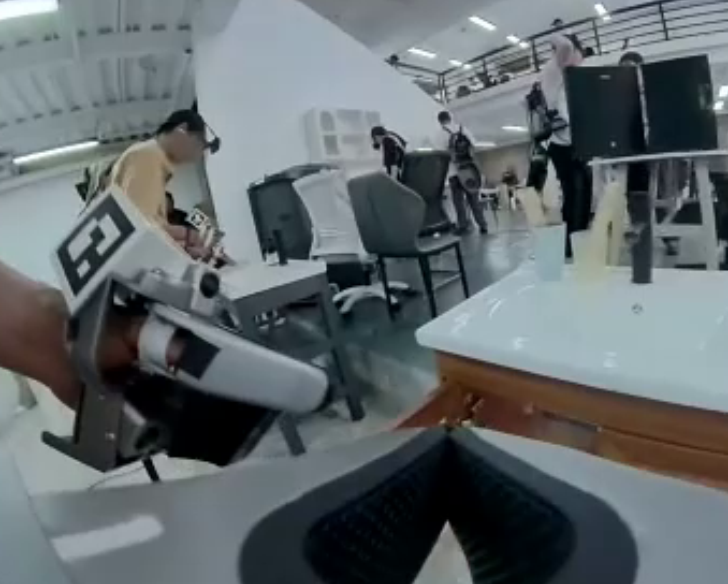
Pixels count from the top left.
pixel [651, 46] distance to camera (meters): 2.85
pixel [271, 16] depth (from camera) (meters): 2.91
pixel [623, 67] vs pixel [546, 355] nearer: pixel [546, 355]
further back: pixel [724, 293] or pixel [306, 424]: pixel [306, 424]
